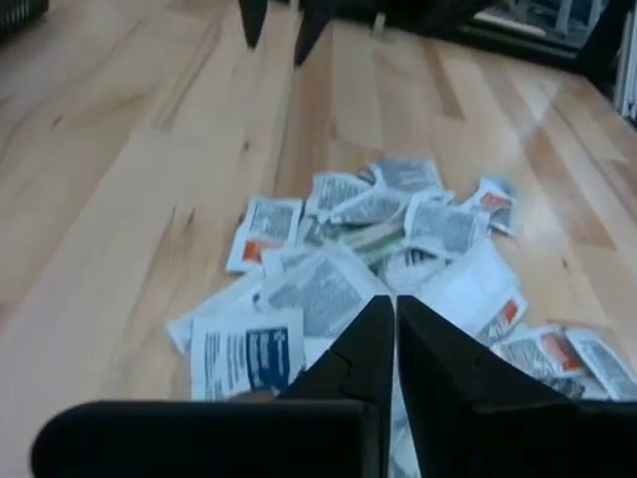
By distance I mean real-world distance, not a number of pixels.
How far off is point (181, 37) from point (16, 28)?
0.402ft

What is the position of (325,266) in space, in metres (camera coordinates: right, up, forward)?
(0.004, -0.014, 0.215)

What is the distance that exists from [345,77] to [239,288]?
283mm

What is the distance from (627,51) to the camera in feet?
1.654

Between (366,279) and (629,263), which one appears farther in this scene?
(629,263)

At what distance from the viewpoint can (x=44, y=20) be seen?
382 mm

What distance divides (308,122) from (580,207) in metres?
0.231

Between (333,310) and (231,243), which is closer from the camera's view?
(333,310)

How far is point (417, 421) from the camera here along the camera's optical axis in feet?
0.272

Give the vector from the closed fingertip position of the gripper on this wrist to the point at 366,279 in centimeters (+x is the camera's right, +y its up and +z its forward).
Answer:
(0.4, 0.0, 10.5)

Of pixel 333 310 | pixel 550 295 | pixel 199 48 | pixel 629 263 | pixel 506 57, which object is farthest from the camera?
pixel 506 57

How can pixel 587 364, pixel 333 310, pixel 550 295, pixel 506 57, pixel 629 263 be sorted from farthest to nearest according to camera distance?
pixel 506 57 > pixel 629 263 > pixel 550 295 > pixel 587 364 > pixel 333 310

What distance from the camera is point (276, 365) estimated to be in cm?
18.3

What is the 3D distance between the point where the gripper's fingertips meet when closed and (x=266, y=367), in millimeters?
92

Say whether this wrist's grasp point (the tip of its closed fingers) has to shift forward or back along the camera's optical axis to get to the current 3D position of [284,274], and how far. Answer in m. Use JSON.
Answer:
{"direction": "forward", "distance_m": 0.107}

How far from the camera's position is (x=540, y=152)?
1.274 feet

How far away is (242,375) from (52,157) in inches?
7.18

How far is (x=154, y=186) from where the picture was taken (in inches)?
10.34

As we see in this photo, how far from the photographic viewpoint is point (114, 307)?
20.1cm

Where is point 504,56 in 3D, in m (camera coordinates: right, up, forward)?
(0.254, 0.249, 0.564)

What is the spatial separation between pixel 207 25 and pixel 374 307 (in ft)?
1.416

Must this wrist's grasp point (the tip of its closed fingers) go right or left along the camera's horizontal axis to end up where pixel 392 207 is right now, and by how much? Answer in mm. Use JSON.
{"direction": "right", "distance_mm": 27}

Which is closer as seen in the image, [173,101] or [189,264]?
[189,264]

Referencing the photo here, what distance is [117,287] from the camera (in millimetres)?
209

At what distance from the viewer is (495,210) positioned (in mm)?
295

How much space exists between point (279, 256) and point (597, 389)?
0.179 m

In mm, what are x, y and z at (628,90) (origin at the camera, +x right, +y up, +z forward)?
(385, 185, 499)
